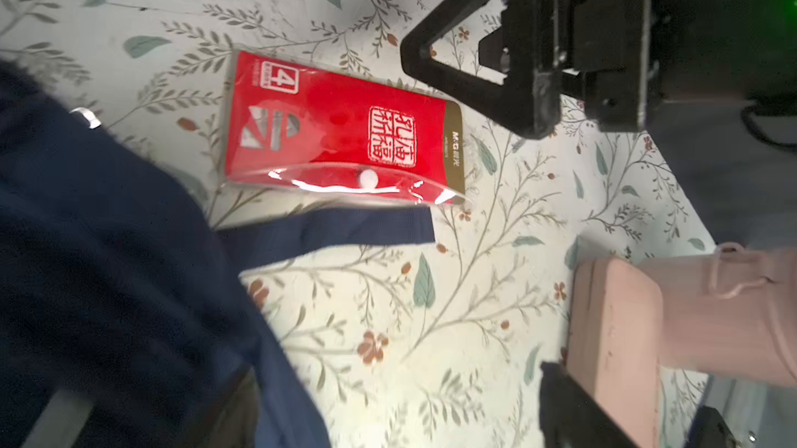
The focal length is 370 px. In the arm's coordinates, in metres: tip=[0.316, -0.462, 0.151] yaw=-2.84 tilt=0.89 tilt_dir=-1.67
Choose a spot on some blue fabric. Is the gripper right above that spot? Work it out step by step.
Blue fabric: pixel (12, 199)
Going straight down, the gripper lands at: (289, 348)
Offset right in the picture ≈ -0.103 m
Offset up in the picture ≈ 0.049 m
Picture right, in the arm's axes = (cos(yaw), sin(yaw)) = (cos(-2.84), sin(-2.84)) = (-0.955, -0.297)
Picture up, in the arm's axes = (-sin(yaw), cos(yaw)) = (0.297, -0.955)
Move = offset right × picture right + offset up × picture up = -0.103 × (-0.955, -0.297) + 0.049 × (0.297, -0.955) = (0.113, -0.016) m
New position = tip + move = (0.316, -0.462) + (0.113, -0.016) = (0.429, -0.478) m
Length of the move = √(0.113² + (-0.016)²) = 0.114 m
Lined up (within 0.02 m)? 0.114 ≥ 0.02, so no
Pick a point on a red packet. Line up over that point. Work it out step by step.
Red packet: pixel (324, 130)
Going straight down, the gripper lands at: (289, 348)
Offset right in the picture ≈ 0.010 m
Offset up in the picture ≈ 0.118 m
Picture right, in the arm's axes = (cos(yaw), sin(yaw)) = (cos(-2.84), sin(-2.84)) = (-0.955, -0.297)
Picture up, in the arm's axes = (-sin(yaw), cos(yaw)) = (0.297, -0.955)
Move = offset right × picture right + offset up × picture up = 0.010 × (-0.955, -0.297) + 0.118 × (0.297, -0.955) = (0.025, -0.116) m
New position = tip + move = (0.316, -0.462) + (0.025, -0.116) = (0.341, -0.578) m
Length of the move = √(0.025² + (-0.116)²) = 0.119 m
Lined up to begin with (within 0.02 m)? 0.119 ≥ 0.02, so no
